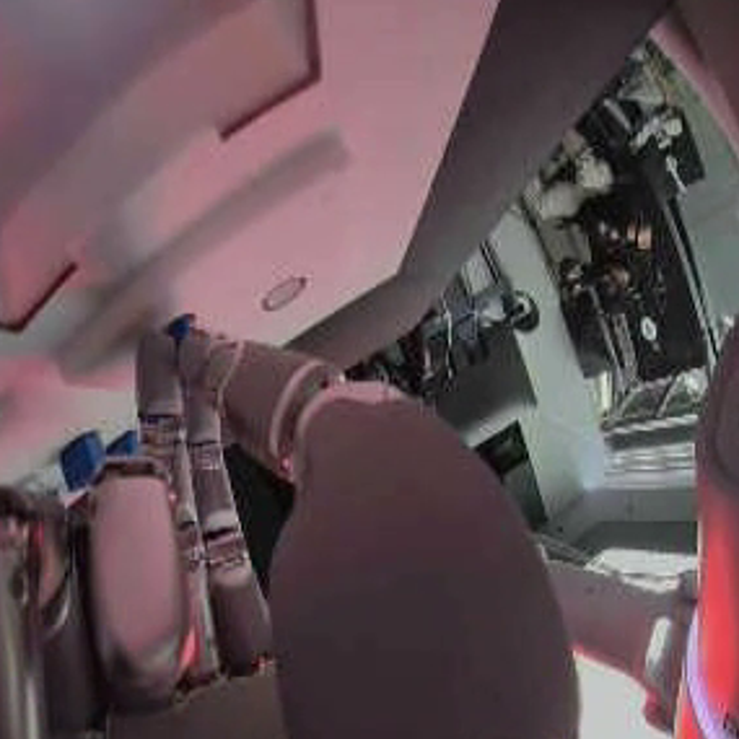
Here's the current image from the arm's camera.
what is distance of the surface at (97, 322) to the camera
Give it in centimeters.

Around 8.5 centimeters.

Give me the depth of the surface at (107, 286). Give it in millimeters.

77 millimeters.

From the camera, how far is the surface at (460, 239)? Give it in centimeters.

28.6 centimeters or so.

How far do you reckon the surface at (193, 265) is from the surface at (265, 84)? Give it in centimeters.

It comes to 6.0 centimeters.

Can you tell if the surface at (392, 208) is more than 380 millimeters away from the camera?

No

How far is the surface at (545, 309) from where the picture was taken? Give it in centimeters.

About 282.5 centimeters from the camera.

